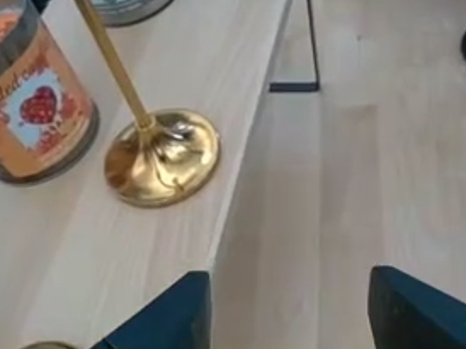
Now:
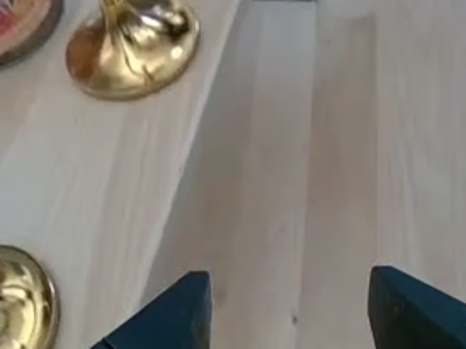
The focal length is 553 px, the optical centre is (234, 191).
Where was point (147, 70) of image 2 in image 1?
[177, 182]
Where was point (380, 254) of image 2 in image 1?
hidden
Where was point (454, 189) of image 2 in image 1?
[456, 268]
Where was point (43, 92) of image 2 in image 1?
[84, 199]
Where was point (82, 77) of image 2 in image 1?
[117, 185]
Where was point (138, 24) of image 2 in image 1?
[170, 143]
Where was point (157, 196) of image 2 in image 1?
hidden
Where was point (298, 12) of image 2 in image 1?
[304, 104]
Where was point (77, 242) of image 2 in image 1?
hidden
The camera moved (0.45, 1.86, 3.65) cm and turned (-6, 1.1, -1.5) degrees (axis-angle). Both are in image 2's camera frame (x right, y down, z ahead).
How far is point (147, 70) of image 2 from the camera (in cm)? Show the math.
Same point in image 1: (177, 182)
Lens distortion: small
Without the rotation = (177, 182) rotated by (6, -1.1, 1.5) degrees = (167, 122)
Disparity in y = 122 - 70 = 52 px
Pixels from centre = 122 - 191 = -69 px
Depth = (focal length * move down - pixels from centre * move ahead) / disparity = (553 * 1.86 - (-69) * 3.65) / 52 = (1028.58 - (-251.85)) / 52 = 1280.43 / 52 = 24.6 cm
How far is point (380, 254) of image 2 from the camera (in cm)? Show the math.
Same point in image 1: hidden, so can't triangulate
Estimated depth ~ 35.2 cm
